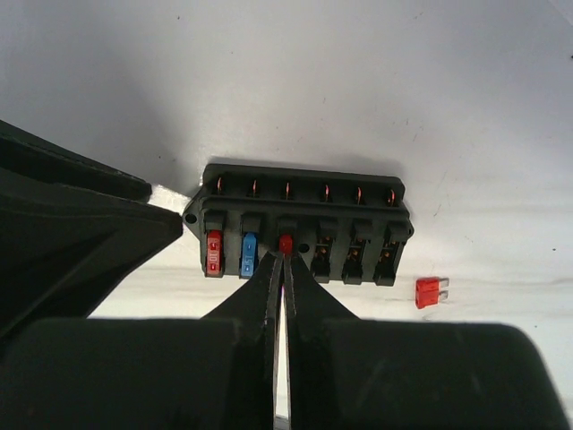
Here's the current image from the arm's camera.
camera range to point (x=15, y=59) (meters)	0.133
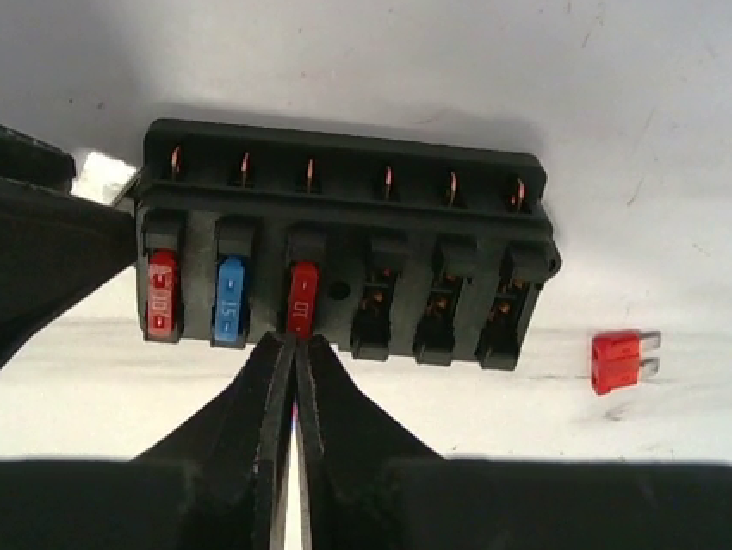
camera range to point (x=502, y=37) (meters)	0.143
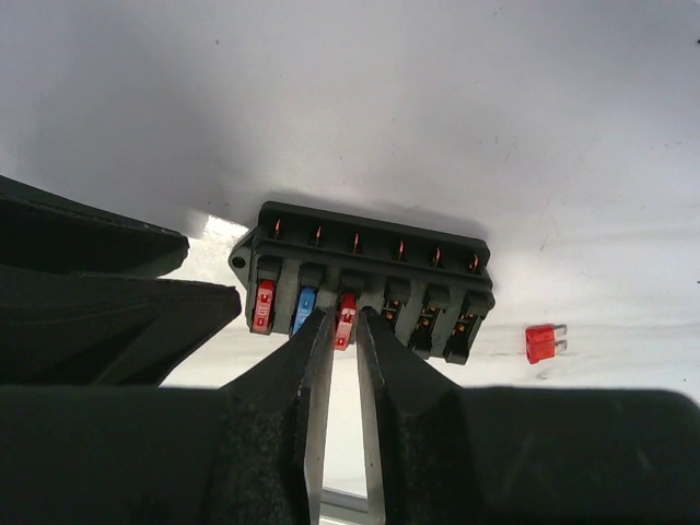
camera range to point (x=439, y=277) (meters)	0.152
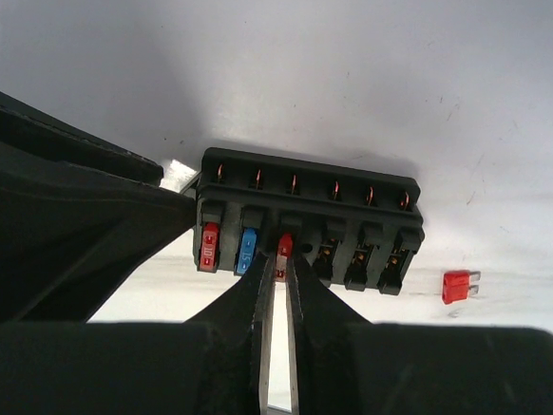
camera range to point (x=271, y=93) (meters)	0.136
